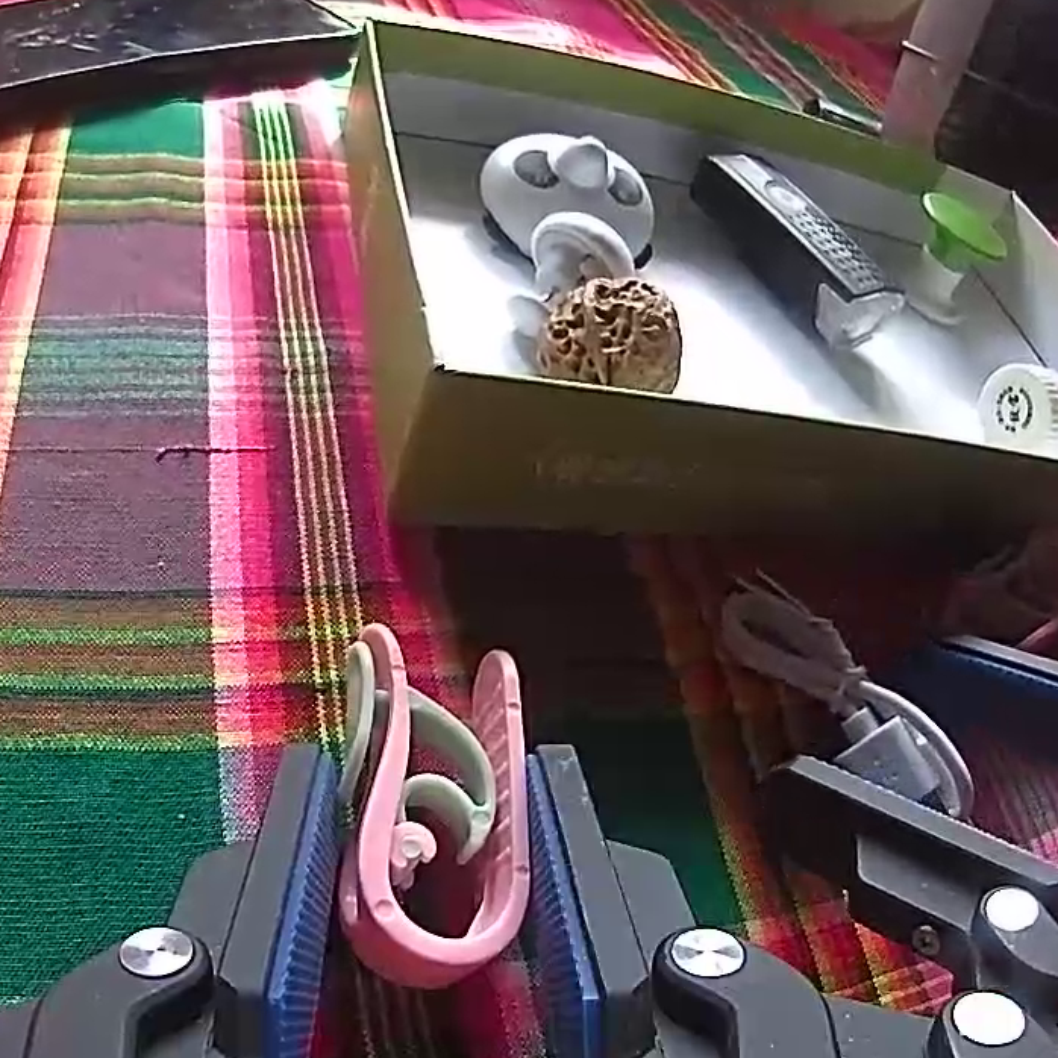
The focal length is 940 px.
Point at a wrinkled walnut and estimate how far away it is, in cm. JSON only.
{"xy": [605, 331], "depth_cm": 16.8}
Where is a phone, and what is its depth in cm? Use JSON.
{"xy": [91, 50], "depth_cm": 23.4}
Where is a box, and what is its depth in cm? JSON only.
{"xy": [773, 434], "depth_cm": 14.8}
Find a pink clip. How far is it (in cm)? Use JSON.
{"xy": [411, 940], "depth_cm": 9.9}
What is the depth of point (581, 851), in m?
0.094
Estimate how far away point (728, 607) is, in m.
0.163
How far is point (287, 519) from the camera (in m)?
0.157
